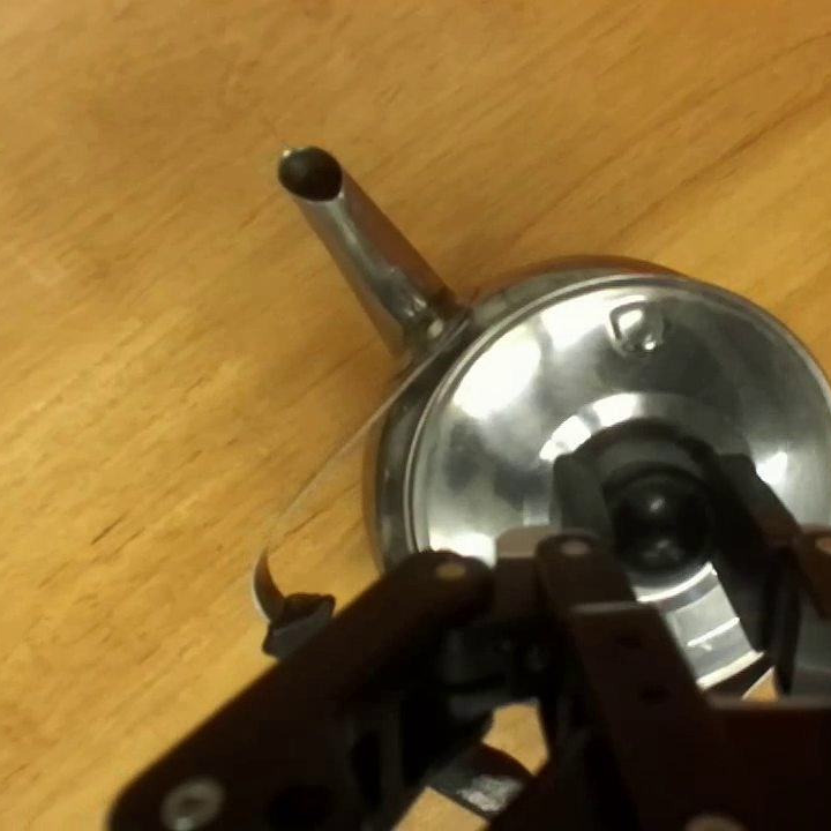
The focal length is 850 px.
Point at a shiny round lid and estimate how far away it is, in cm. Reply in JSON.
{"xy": [626, 347], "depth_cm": 17.9}
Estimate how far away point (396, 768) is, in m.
0.10
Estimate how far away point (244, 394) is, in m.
0.24
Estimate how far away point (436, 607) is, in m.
0.11
